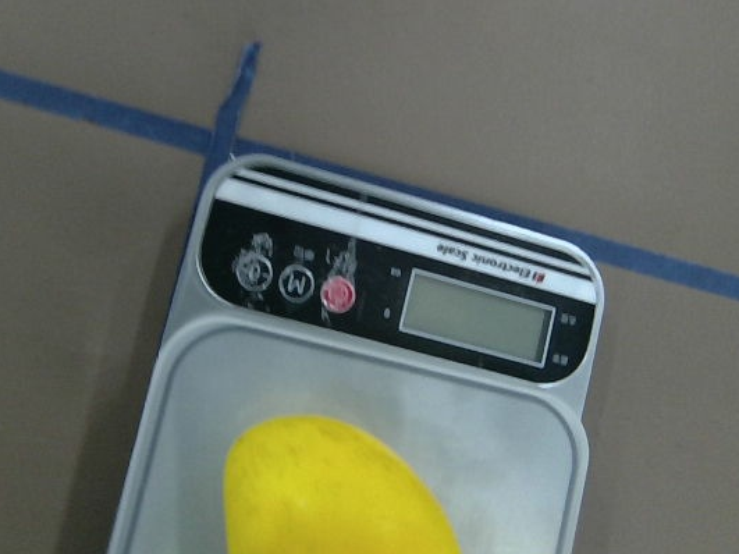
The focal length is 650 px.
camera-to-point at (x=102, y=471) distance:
22.6 cm.
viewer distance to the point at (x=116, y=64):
23.0 cm.
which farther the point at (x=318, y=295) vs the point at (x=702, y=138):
The point at (x=702, y=138).
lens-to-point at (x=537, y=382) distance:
22.9 cm.
